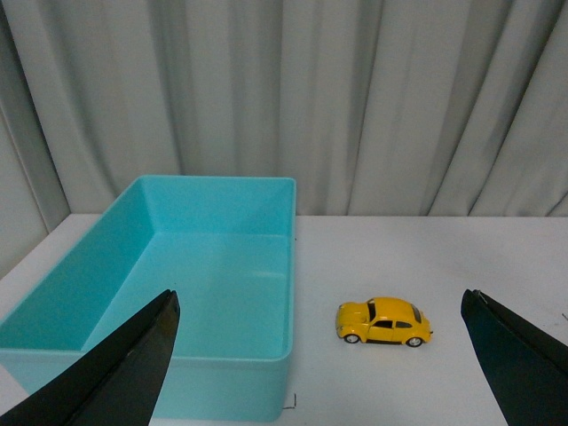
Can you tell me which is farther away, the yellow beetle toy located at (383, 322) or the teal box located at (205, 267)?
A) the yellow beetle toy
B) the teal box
B) the teal box
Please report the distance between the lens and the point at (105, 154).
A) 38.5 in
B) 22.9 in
B) 22.9 in
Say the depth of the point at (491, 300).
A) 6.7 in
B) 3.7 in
B) 3.7 in
